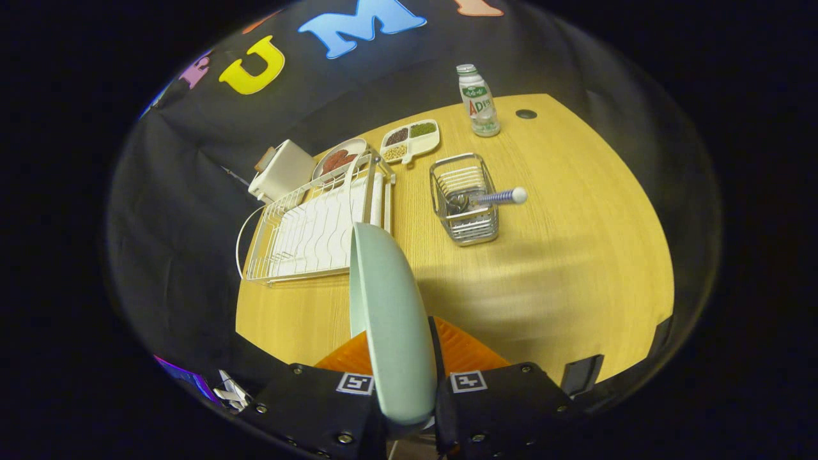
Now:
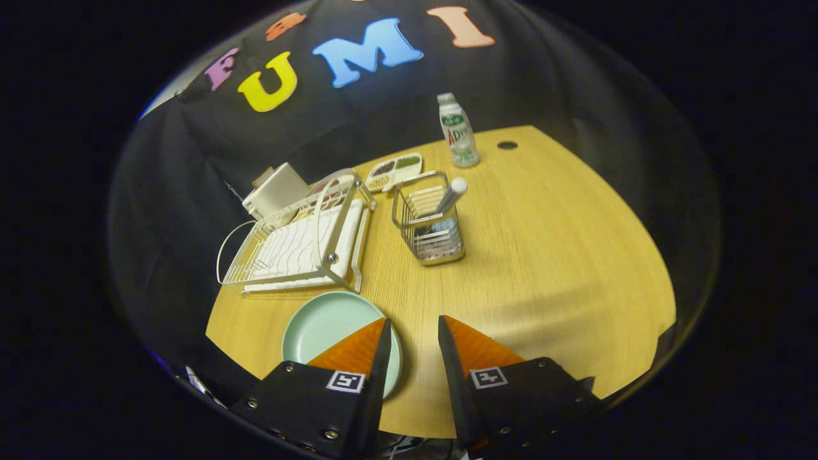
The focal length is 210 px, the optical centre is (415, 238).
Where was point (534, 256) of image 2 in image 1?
[562, 238]
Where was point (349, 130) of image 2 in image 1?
[352, 99]
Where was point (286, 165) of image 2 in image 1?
[288, 142]
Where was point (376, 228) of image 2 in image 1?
[401, 204]
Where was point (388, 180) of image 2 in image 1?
[405, 150]
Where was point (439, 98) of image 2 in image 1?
[459, 70]
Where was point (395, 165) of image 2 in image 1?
[409, 132]
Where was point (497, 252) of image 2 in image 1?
[528, 233]
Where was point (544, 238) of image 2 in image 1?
[570, 220]
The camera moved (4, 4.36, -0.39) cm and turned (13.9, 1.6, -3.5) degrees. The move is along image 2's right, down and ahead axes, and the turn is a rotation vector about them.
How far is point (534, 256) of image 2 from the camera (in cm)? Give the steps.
In image 1: (562, 238)
Lens distortion: too large to triangulate
Depth by eye ≈ 24.0 cm
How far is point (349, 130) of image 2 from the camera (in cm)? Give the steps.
In image 1: (352, 99)
Lens distortion: too large to triangulate
Depth by eye ≈ 65.6 cm
